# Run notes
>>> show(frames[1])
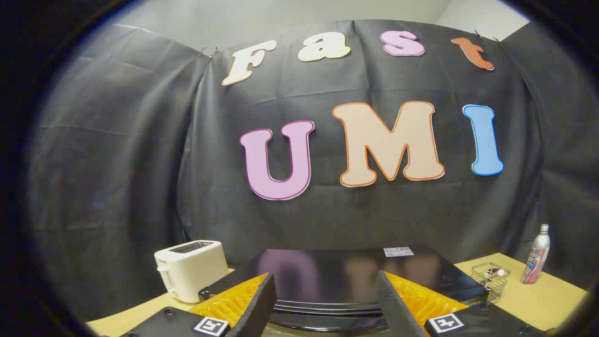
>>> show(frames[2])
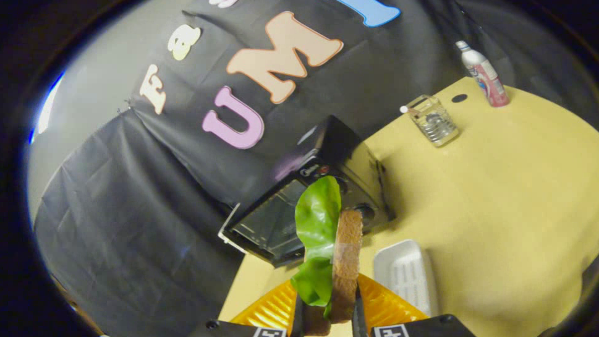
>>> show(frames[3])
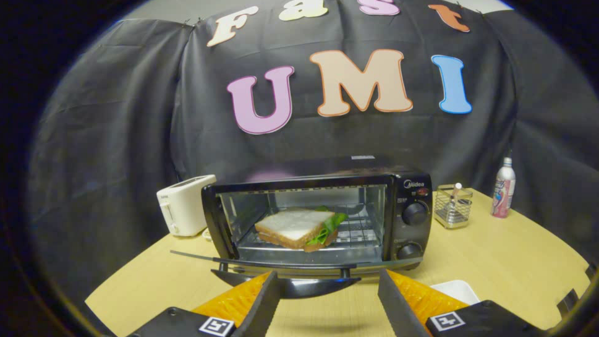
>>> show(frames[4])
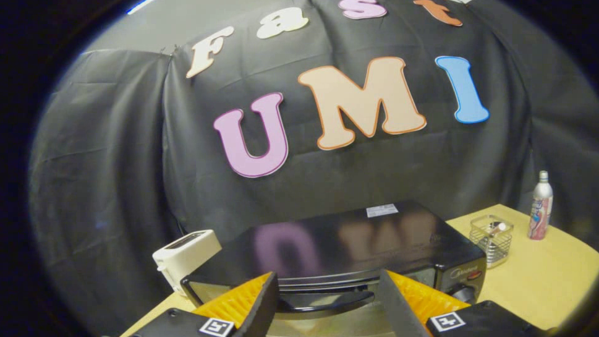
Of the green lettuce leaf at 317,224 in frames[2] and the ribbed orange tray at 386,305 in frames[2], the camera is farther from the green lettuce leaf.
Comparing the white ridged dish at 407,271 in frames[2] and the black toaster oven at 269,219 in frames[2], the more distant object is the black toaster oven.
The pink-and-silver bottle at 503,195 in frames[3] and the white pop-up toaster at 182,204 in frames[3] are 91.5 centimetres apart.
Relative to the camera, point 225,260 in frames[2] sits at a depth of 101.5 centimetres.
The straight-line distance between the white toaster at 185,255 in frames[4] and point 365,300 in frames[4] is 48.1 centimetres.
